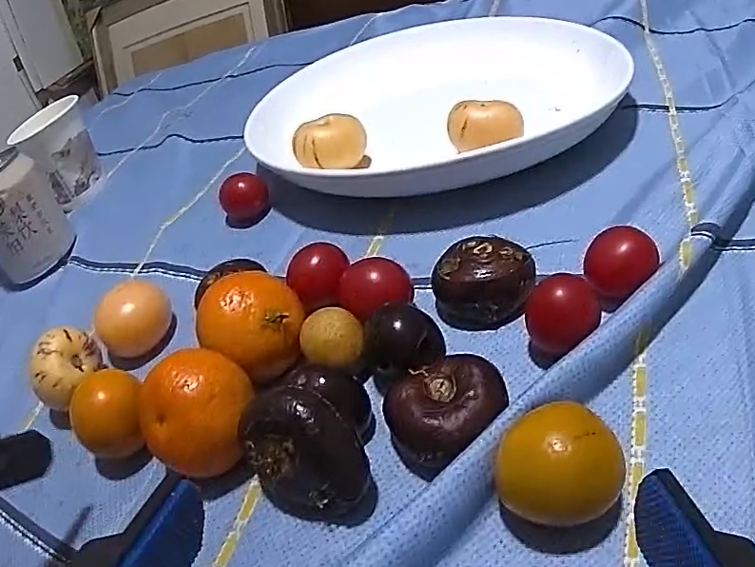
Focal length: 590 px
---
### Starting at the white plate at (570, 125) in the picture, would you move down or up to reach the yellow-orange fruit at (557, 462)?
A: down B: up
A: down

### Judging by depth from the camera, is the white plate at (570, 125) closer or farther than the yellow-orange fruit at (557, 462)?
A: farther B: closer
A: farther

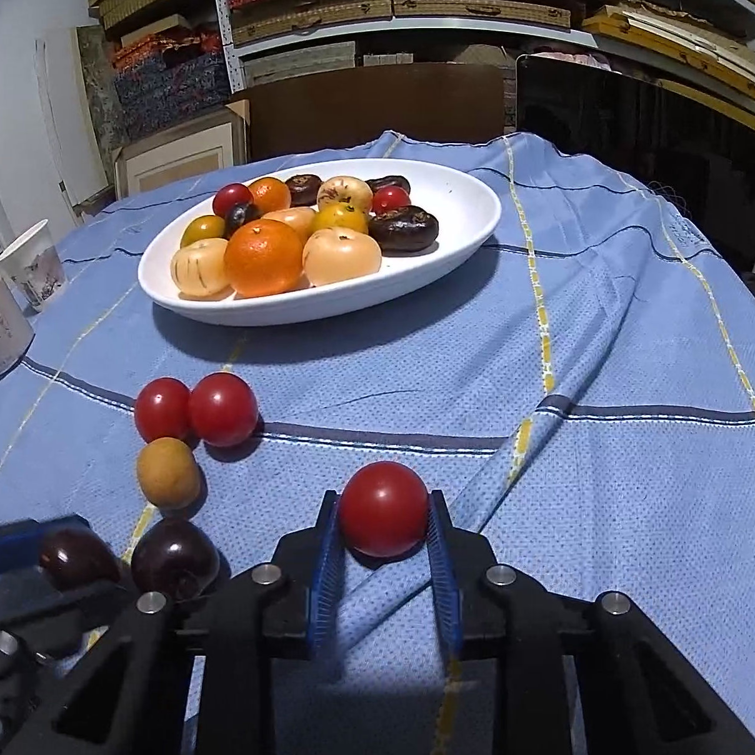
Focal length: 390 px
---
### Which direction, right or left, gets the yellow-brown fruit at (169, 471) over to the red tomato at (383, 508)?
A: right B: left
A: right

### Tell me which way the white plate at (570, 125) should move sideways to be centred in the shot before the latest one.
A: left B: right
A: left

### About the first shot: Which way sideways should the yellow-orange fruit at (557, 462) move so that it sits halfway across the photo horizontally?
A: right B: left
B: left

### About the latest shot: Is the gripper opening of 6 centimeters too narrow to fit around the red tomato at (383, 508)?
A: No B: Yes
A: No

